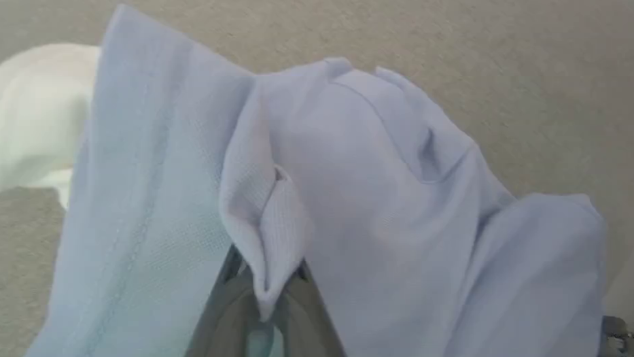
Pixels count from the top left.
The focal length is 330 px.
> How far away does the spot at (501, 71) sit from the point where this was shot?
271mm
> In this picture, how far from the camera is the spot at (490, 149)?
234mm
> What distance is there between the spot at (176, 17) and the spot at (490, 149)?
251mm
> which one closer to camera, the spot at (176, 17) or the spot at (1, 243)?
the spot at (1, 243)
